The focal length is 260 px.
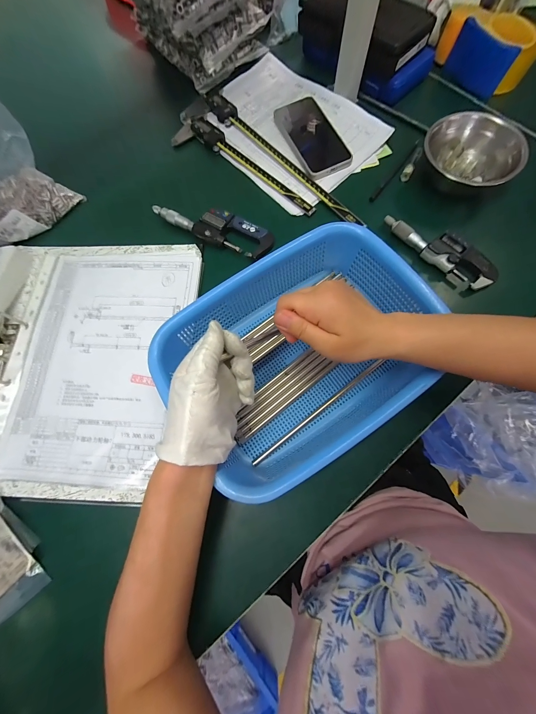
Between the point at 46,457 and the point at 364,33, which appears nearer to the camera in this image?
the point at 46,457

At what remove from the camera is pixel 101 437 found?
0.308 meters

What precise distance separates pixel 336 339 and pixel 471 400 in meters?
0.578

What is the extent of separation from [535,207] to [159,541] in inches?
25.34

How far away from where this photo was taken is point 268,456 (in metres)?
0.300

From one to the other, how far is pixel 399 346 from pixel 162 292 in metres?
0.302

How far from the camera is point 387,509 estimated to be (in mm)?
337

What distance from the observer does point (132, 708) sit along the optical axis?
190 mm

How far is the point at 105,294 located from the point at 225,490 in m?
0.306

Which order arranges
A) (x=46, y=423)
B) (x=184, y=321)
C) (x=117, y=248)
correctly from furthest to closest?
(x=117, y=248)
(x=46, y=423)
(x=184, y=321)

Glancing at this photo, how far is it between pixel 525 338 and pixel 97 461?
17.16 inches

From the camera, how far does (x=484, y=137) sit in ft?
1.167

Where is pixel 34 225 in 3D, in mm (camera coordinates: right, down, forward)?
(-349, -196, 388)

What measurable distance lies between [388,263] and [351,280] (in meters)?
0.062

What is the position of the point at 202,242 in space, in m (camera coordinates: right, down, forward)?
(-0.096, -0.168, 0.380)

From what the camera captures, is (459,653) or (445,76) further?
(445,76)

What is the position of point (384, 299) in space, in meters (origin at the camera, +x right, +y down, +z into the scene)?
(0.146, -0.071, 0.323)

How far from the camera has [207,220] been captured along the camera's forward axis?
37.3 centimetres

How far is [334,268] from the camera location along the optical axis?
0.353 meters

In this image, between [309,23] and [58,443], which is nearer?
[58,443]

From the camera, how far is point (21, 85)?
2.097ft

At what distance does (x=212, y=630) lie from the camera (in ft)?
0.854

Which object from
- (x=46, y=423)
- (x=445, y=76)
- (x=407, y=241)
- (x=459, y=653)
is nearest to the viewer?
(x=459, y=653)
